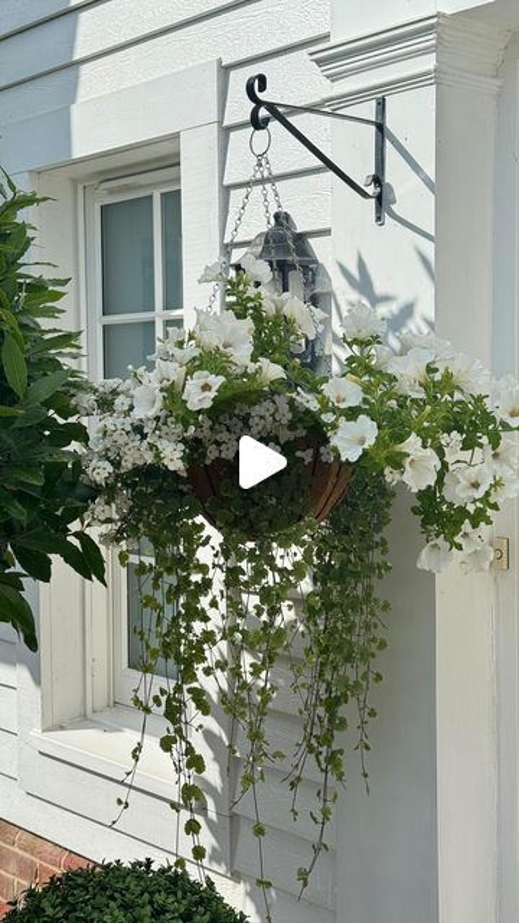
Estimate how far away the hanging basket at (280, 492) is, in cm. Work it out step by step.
Edge pixels: (187, 483), (351, 474)
Real size ~ 30.7 cm
Apparent size = sqrt((351 - 187)**2 + (483 - 474)**2) = 164 px
Focal length ~ 1240 px
Depth = focal length * real size / apparent size = 1240 * 30.7 / 164 = 232.1 cm
